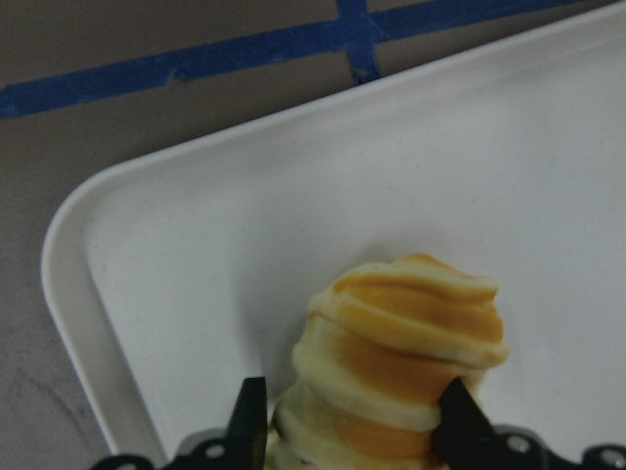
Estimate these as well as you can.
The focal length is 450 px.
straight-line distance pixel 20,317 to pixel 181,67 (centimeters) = 10
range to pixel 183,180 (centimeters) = 15
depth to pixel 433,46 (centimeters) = 15
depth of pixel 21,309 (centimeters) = 15
